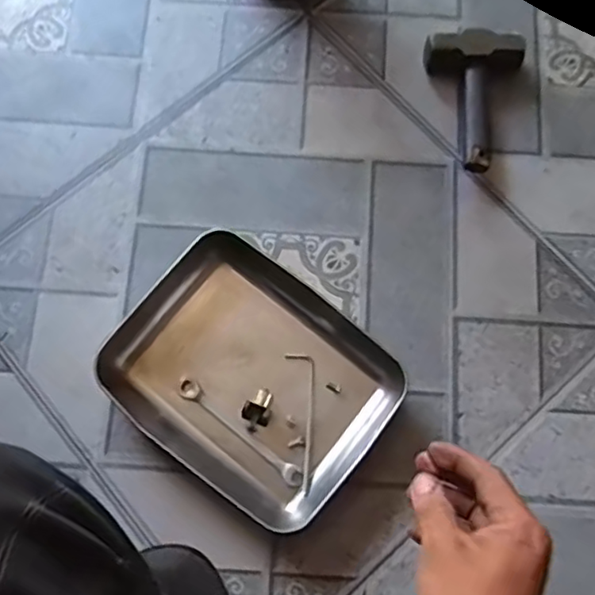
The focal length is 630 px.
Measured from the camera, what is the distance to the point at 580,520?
23.77 inches

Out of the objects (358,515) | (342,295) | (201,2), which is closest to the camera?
(358,515)

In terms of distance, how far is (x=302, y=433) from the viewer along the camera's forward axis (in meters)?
0.619

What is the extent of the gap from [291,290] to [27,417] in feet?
0.961

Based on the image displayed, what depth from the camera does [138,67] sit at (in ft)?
2.381

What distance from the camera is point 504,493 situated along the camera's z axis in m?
0.387

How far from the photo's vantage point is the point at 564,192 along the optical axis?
0.695 meters

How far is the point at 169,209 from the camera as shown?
0.685 meters

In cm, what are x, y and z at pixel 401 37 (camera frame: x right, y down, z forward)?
(12.3, -30.6, 74.6)

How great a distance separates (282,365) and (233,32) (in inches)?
15.69

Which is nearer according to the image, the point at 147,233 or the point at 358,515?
the point at 358,515

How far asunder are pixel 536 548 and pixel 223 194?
471 millimetres

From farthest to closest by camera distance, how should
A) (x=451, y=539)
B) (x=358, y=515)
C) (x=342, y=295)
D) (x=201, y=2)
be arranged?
(x=201, y=2) → (x=342, y=295) → (x=358, y=515) → (x=451, y=539)

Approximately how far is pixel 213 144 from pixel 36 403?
12.98 inches

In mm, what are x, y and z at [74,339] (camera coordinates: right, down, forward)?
(-228, 43, 646)

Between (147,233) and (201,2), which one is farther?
(201,2)

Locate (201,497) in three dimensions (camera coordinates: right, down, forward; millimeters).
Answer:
(-92, 191, 604)

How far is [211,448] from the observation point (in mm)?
627

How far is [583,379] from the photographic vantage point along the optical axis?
644 mm

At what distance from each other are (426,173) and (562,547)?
402 mm

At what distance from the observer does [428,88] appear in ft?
2.390

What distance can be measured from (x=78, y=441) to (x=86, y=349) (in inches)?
3.60

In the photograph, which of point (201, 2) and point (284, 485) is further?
point (201, 2)
